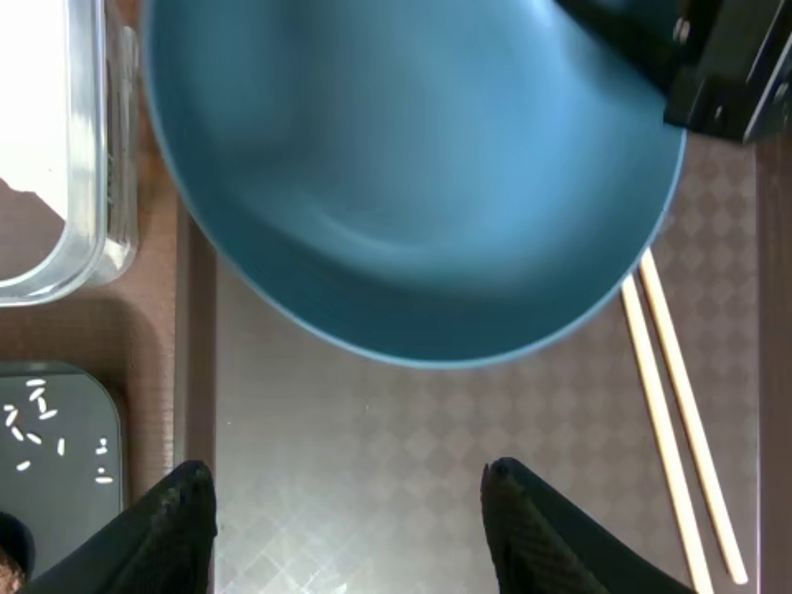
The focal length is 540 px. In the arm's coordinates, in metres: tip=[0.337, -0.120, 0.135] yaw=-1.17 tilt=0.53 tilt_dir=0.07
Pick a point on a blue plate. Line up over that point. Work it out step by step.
Blue plate: at (421, 147)
Going straight down, the gripper lands at: (287, 389)
Error right in the picture ≈ 0.059 m
Error up in the picture ≈ 0.109 m
Picture right, in the arm's axes = (cos(yaw), sin(yaw)) = (cos(-1.17), sin(-1.17)) = (0.390, -0.921)
Picture up, in the arm's axes = (-sin(yaw), cos(yaw)) = (0.921, 0.390)
Move = error right * picture right + error up * picture up = 0.059 * (0.390, -0.921) + 0.109 * (0.921, 0.390) = (0.123, -0.012) m
Goal = tip + move = (0.337, -0.120) + (0.123, -0.012) = (0.460, -0.132) m
Length of the move = sqrt(0.123^2 + (-0.012)^2) = 0.124 m
Lined up already (within 0.02 m)? 0.124 >= 0.02, so no
